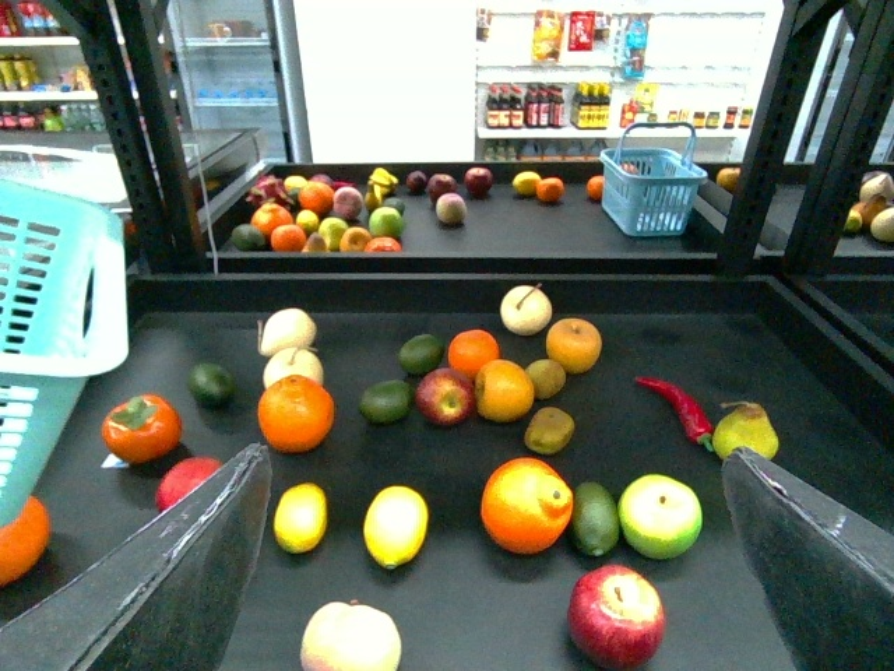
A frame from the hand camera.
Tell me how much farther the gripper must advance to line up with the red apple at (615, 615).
0.213m
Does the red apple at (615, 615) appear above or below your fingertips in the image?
below
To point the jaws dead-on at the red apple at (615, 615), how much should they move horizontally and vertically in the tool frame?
0.133m right; 0.363m down
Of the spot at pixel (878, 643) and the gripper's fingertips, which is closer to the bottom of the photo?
the spot at pixel (878, 643)
